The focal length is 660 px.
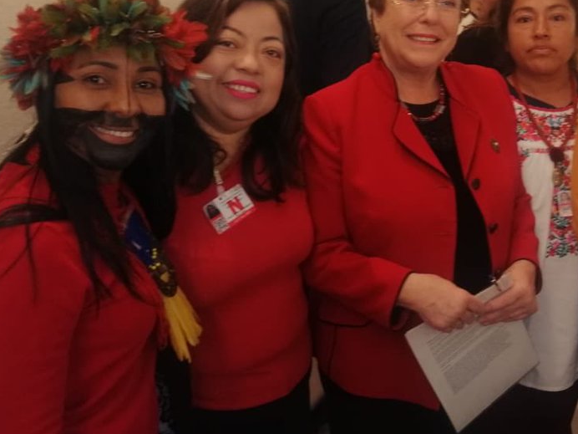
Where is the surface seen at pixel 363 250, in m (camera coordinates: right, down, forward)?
(0.17, 0.07, 1.45)

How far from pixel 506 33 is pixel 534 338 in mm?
810

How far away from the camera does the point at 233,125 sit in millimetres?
1371

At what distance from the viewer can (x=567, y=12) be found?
1.63m

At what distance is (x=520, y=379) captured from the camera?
66.0 inches

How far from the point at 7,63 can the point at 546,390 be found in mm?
1482

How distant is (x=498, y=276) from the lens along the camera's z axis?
1494mm

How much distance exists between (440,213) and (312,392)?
1.19m

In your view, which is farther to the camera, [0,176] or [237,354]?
[237,354]

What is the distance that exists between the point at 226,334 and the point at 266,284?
13cm

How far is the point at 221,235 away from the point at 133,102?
321 mm

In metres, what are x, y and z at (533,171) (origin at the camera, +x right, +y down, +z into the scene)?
(0.62, -0.11, 1.62)

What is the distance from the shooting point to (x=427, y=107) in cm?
148

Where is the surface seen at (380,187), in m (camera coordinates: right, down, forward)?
(0.19, -0.06, 1.38)

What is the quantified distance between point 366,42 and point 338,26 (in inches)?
5.3

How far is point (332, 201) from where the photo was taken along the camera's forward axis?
1.42 metres

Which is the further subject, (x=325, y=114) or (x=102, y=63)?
(x=325, y=114)

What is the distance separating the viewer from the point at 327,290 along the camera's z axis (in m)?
1.45

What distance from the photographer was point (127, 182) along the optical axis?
1.31 meters

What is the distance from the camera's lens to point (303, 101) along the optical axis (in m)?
1.50

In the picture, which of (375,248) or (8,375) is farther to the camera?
(375,248)
